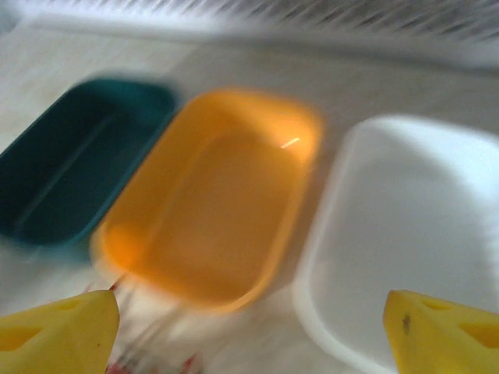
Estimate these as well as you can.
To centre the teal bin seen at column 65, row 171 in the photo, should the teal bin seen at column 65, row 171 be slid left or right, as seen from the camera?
right
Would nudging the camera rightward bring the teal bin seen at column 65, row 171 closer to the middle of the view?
no
